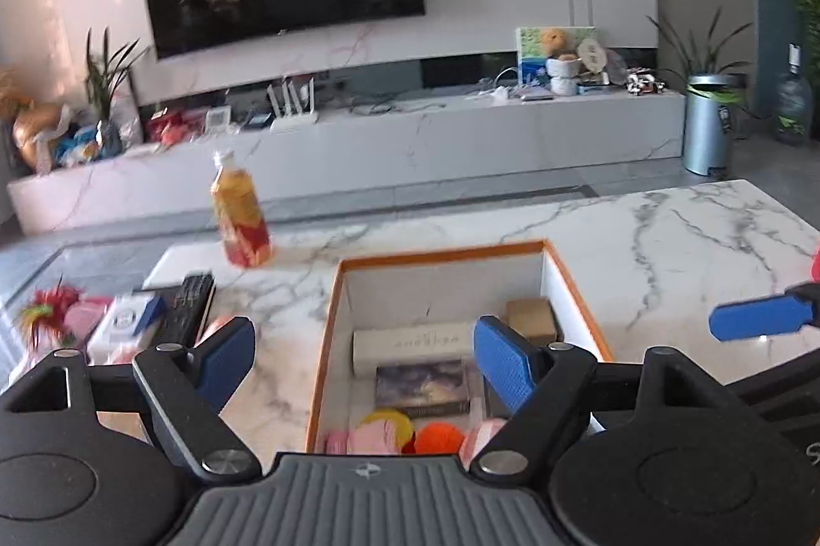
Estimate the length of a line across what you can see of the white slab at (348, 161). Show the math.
Actual size ≈ 33.4 cm
Edge pixels: (342, 110), (352, 190)
Size in the image = sqrt((352 - 342)^2 + (190 - 110)^2) = 81 px
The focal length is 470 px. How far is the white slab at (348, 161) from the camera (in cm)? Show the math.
Distance = focal length * actual size / size in the image = 470 * 33.4 / 81 = 193.8 cm
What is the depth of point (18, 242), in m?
2.042
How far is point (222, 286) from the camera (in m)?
0.664
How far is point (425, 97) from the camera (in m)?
2.036
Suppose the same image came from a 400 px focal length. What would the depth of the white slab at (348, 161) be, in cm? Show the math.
Distance = focal length * actual size / size in the image = 400 * 33.4 / 81 = 164.9 cm
